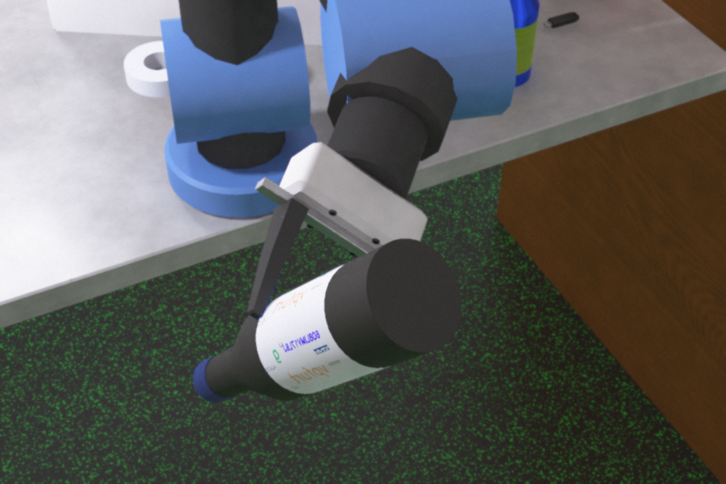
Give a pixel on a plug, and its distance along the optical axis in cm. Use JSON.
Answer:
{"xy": [562, 20], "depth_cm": 122.5}

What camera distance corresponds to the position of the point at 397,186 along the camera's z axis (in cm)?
71.7

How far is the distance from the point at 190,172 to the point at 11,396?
1.194 meters

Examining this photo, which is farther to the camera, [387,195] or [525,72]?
[525,72]

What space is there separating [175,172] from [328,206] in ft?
1.140

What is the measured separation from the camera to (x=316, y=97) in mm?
1135

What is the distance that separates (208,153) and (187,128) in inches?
2.23

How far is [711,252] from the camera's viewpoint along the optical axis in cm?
173.9

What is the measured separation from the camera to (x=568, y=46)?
1.202 metres

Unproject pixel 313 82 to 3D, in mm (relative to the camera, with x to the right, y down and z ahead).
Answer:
(-51, -163, 1154)

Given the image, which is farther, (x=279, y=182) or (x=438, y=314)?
(x=279, y=182)

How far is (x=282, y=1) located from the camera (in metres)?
1.168

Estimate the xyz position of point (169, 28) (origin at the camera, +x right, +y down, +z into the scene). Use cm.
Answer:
(-16.0, -17.7, 93.8)

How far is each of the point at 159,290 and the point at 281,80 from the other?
1356 mm

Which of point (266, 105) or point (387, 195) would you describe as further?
point (266, 105)

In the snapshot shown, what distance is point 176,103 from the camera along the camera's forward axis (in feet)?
3.043

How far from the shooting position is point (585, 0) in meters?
1.267

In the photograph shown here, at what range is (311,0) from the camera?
45.81 inches
